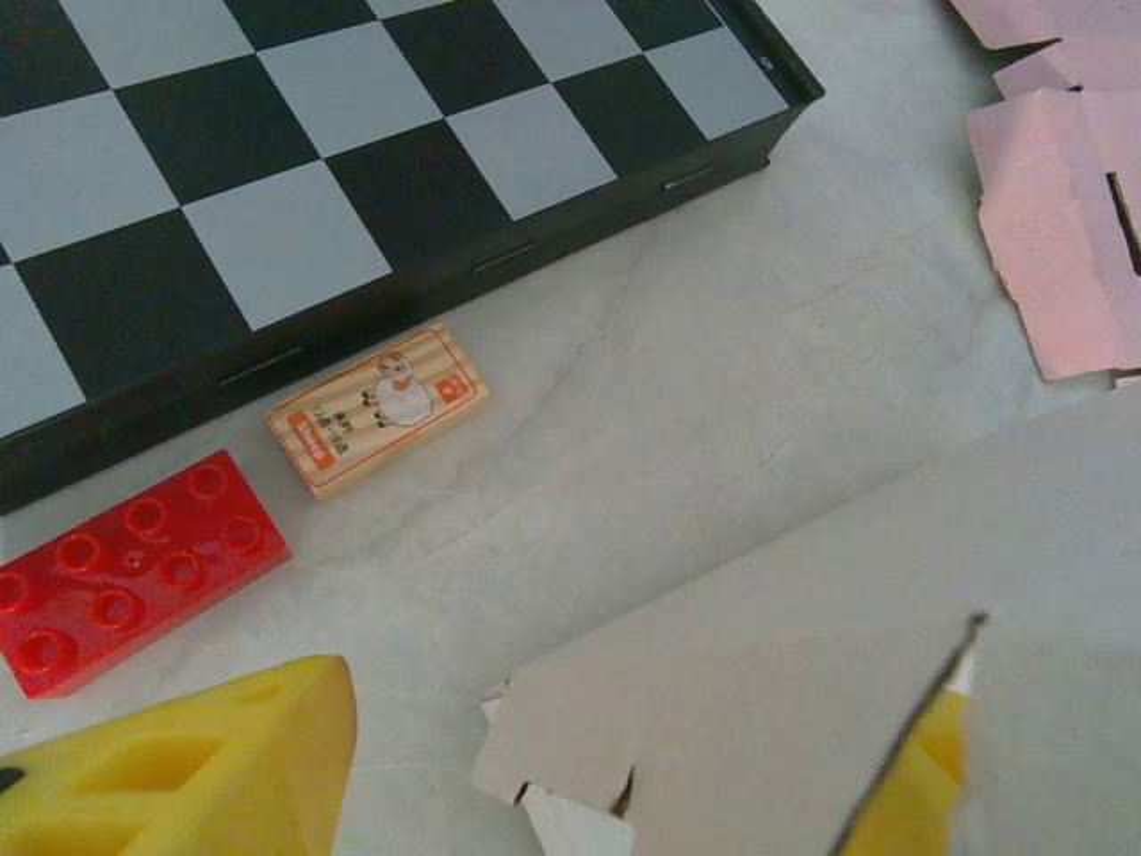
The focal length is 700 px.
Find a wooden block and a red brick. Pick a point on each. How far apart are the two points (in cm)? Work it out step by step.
Wooden block: pixel (377, 407), depth ≈ 20.3 cm
Red brick: pixel (136, 571), depth ≈ 16.9 cm
Difference in the image plane ≈ 6.5 cm
Depth difference = 20.3 − 16.9 = 3.4 cm
Distance = √(difference in the image plane² + depth difference²) = √(6.5² + 3.4²) = 7.3 cm
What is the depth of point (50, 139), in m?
0.18
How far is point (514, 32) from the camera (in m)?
0.23
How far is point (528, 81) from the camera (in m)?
0.22
